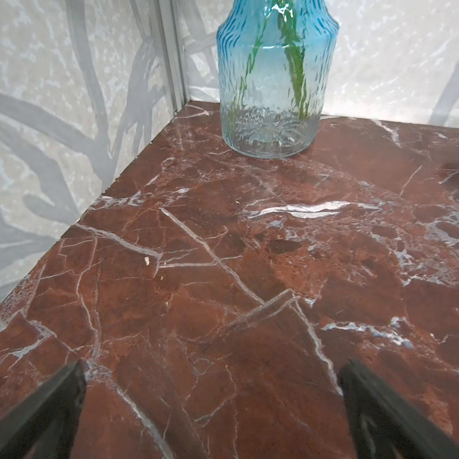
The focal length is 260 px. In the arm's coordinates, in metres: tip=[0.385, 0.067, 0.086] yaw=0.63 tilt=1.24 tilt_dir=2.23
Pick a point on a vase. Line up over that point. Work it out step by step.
Vase: pixel (276, 37)
Spot straight below the gripper: (222, 417)
Offset right in the picture ≈ 0.064 m
Offset up in the picture ≈ 0.265 m
Picture right, in the arm's axes = (cos(yaw), sin(yaw)) = (cos(0.63), sin(0.63)) = (0.808, 0.589)
Picture up, in the arm's axes = (-sin(yaw), cos(yaw)) = (-0.589, 0.808)
Move = offset right × picture right + offset up × picture up = 0.064 × (0.808, 0.589) + 0.265 × (-0.589, 0.808) = (-0.104, 0.252) m
Goal = tip + move = (0.385, 0.067) + (-0.104, 0.252) = (0.281, 0.319) m
Distance to move = √((-0.104)² + 0.252²) = 0.273 m
Lined up already (within 0.02 m)? 0.273 ≥ 0.02, so no
